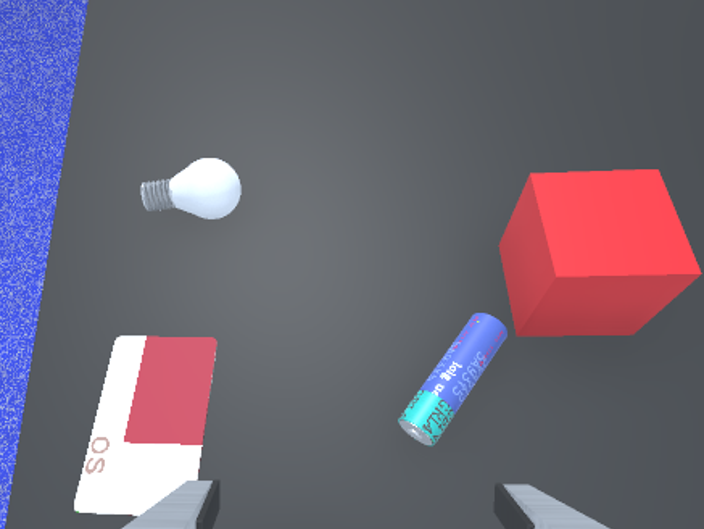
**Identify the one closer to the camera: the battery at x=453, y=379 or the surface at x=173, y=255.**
battery at x=453, y=379

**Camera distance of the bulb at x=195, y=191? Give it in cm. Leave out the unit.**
27.0

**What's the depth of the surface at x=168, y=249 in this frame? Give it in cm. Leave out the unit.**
28.4

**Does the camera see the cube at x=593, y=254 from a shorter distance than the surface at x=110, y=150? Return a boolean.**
true

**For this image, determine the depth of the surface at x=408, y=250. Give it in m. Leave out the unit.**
0.283

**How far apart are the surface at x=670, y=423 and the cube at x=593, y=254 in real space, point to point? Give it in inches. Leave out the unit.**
3.4

